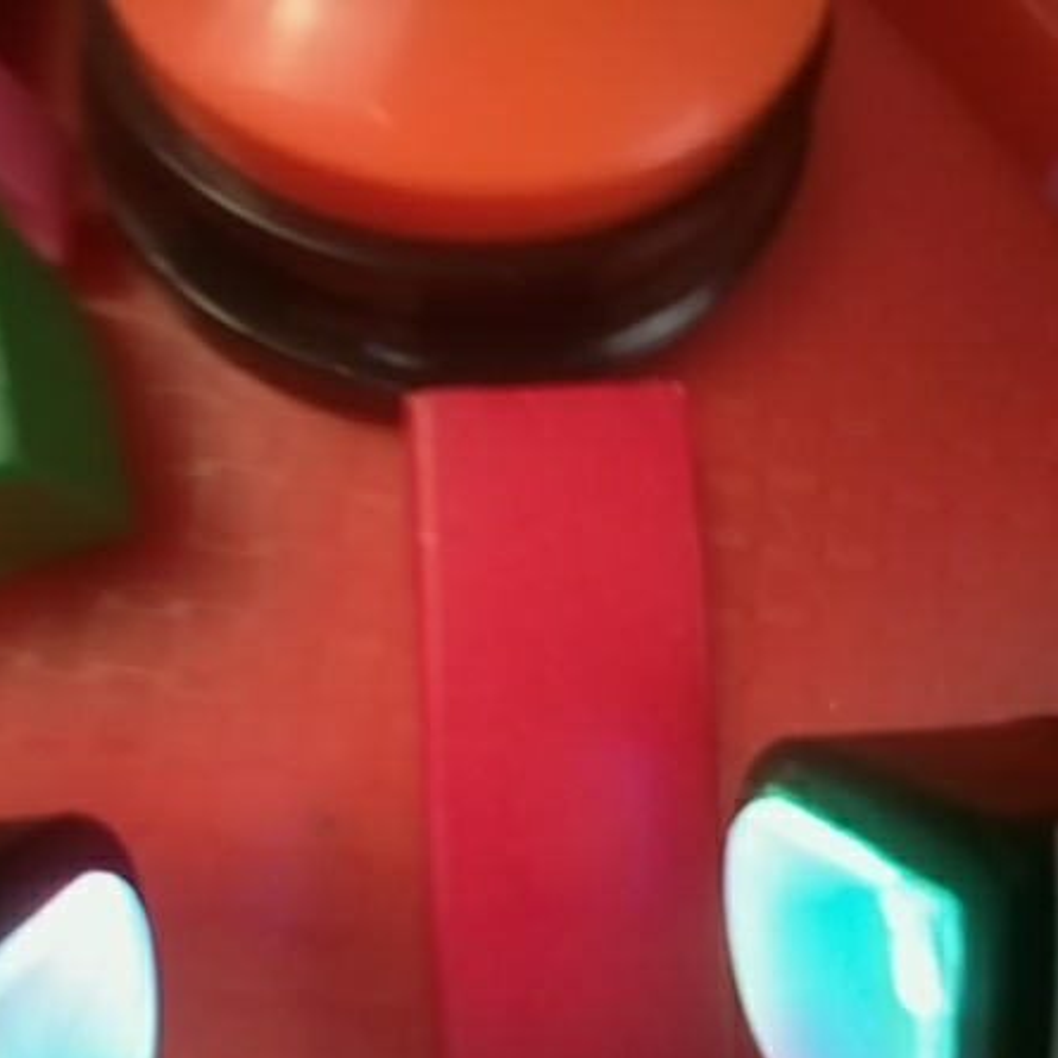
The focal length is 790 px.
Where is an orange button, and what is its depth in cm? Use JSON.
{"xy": [448, 120], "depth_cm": 6.1}
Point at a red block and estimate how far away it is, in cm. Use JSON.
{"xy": [569, 742], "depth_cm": 7.5}
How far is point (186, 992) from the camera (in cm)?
8.1
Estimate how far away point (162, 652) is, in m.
0.086
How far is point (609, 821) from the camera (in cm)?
7.5
